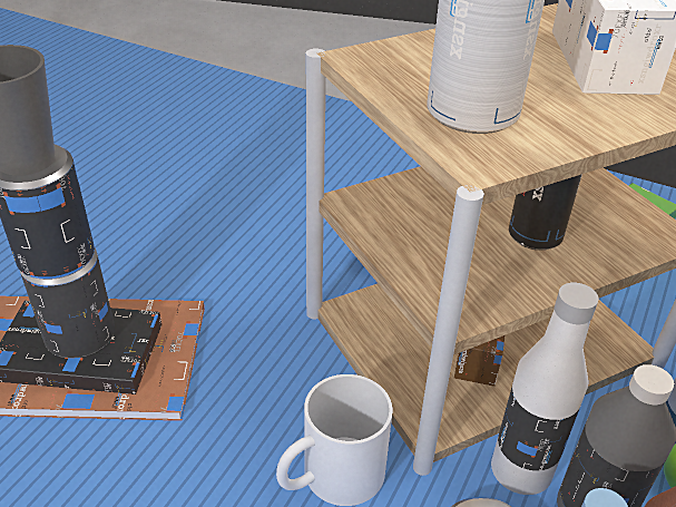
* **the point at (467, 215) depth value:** 20.6 inches
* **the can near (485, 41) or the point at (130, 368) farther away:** the point at (130, 368)
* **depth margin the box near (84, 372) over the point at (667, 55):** 5.9 inches
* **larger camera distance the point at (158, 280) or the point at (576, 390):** the point at (158, 280)
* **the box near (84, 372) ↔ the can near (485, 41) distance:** 20.0 inches
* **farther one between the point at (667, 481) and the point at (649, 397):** the point at (667, 481)
